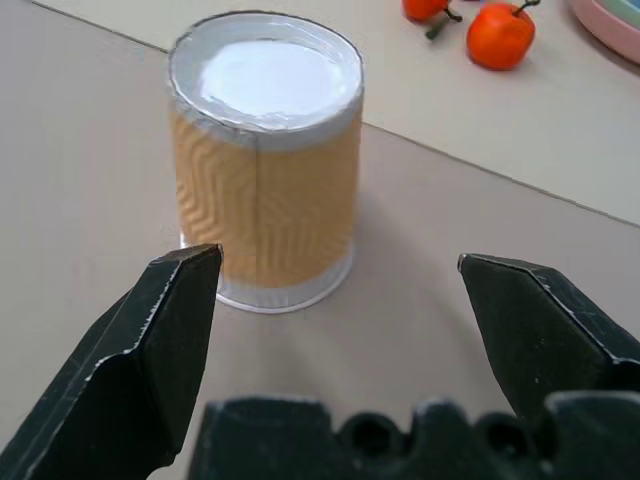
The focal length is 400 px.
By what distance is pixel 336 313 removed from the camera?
165mm

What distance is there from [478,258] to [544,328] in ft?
0.09

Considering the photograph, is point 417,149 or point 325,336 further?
point 417,149

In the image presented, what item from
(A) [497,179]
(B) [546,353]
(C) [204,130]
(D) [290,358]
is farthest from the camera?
(A) [497,179]

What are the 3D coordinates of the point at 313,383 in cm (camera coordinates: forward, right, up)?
(14.8, 0.0, -5.4)

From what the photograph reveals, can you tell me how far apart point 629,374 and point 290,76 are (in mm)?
112

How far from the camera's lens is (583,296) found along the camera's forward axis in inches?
2.80

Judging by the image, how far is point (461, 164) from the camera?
0.24 meters

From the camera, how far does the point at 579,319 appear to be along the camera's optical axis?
0.213 feet

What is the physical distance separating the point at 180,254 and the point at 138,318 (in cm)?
2.8

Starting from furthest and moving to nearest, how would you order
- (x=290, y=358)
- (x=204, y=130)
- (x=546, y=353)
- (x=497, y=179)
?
(x=497, y=179) → (x=290, y=358) → (x=204, y=130) → (x=546, y=353)

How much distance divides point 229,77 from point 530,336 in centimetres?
10.6

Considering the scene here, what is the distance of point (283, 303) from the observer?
6.38 inches

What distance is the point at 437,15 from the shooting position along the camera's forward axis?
0.34m

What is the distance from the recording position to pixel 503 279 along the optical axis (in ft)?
0.27

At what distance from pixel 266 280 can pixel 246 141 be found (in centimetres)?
5.8

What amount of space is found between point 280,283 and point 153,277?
0.08 meters

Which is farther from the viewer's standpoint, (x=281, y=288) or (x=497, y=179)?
(x=497, y=179)

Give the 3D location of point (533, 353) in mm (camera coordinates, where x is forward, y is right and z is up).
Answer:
(73, 41, -21)

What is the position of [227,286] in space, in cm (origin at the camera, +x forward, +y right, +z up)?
(15.7, -3.4, -1.9)

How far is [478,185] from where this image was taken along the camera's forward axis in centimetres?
23.3

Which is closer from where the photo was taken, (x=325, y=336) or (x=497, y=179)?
(x=325, y=336)

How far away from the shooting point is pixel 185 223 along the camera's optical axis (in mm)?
146
